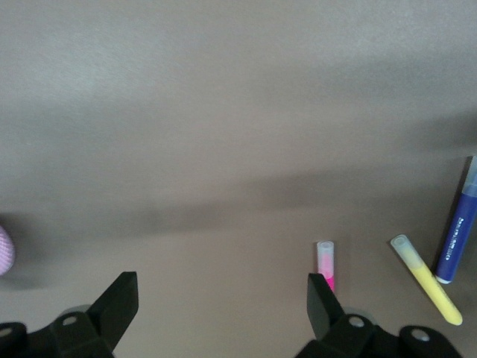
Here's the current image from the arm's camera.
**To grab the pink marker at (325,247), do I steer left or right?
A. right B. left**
A.

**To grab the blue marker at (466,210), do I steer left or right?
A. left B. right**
B.

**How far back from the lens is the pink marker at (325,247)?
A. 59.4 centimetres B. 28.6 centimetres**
B.

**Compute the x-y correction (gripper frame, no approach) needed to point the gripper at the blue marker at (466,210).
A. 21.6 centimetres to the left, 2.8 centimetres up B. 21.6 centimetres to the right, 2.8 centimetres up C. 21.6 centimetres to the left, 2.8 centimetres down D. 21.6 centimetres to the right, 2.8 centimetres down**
B.

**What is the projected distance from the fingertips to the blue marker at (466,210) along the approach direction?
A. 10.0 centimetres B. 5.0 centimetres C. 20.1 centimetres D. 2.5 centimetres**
A.

